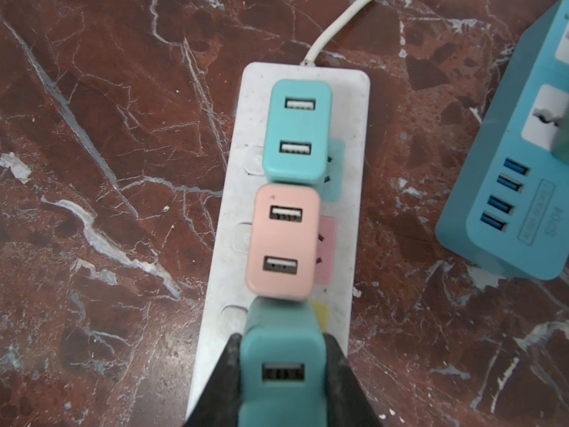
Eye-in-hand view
Operator: If the robot picked up the teal charger at 296,128, would it need to carry it left or right to reach the blue power strip at 511,221?
Robot: Right.
Operator: Relative to where the teal plug is, is the blue power strip at 511,221 closer to the lens or farther from it?
Robot: Farther.
Operator: If the robot picked up the blue power strip at 511,221, which horizontal direction would it need to carry it to reach the white power strip at 355,124?
Robot: Left.
Operator: Find the teal plug in the image. Is the blue power strip at 511,221 to the right or left of it?
Robot: Right.
Operator: In the image, is the blue power strip at 511,221 up or down from the teal charger at 296,128?
Robot: Down.
Operator: Does the teal plug need to move down or up in the image so that it reaches the teal charger at 296,128?
Robot: Up.
Operator: Please say whether the pink charger at 283,240 appears left or right of the blue power strip at 511,221 in the photo.
Robot: Left.
